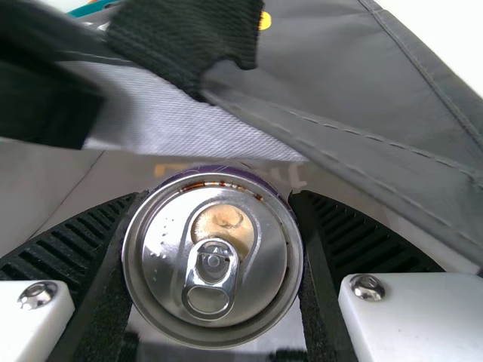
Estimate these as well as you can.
Quick check: width of the can at [213, 254]? I need it in inches.
2.2 inches or so.
